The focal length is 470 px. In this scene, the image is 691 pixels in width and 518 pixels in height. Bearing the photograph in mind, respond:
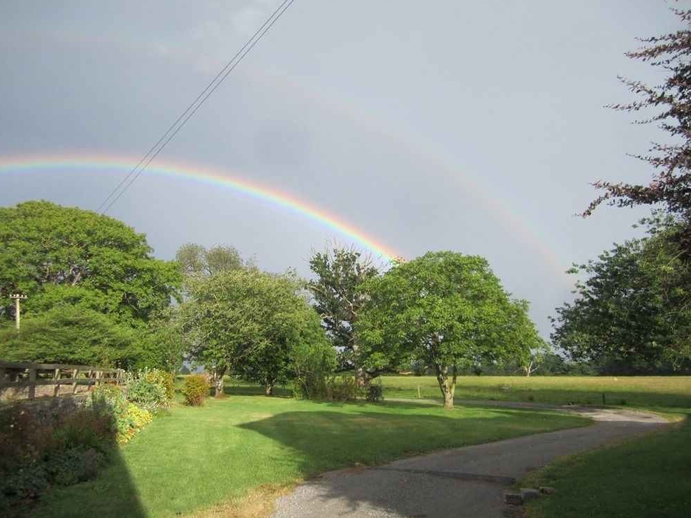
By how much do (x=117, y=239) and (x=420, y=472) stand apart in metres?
39.2

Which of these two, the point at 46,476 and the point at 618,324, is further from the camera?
the point at 618,324

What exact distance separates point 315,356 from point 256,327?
524 centimetres

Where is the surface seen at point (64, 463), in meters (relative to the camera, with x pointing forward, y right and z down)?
(9.34, -5.54, 4.03)

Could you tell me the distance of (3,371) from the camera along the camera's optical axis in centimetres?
1155

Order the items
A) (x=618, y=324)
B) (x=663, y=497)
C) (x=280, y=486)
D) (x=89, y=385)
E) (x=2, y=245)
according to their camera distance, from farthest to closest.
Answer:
(x=2, y=245) → (x=618, y=324) → (x=89, y=385) → (x=280, y=486) → (x=663, y=497)

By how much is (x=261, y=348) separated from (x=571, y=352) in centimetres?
2327

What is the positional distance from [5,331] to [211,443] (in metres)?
19.5

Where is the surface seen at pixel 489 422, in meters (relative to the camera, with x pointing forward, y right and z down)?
(22.27, 6.77, 7.71)

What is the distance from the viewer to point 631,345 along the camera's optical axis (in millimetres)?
28313

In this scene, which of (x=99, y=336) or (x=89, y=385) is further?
(x=99, y=336)

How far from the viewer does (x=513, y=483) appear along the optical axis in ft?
31.9

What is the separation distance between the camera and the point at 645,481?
29.1ft

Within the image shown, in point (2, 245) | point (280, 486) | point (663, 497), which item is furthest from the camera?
point (2, 245)

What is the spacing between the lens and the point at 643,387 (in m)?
51.2

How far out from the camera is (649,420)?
24532 millimetres

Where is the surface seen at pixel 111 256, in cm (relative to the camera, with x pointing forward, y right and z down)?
(4058, -2005, -20)

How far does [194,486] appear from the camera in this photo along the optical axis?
909cm

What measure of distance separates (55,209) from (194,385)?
23.5 m

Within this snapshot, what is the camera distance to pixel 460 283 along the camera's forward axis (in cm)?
3104

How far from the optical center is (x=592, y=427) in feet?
69.9

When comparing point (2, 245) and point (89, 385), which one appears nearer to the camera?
point (89, 385)

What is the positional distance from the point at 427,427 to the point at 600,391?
3783 cm
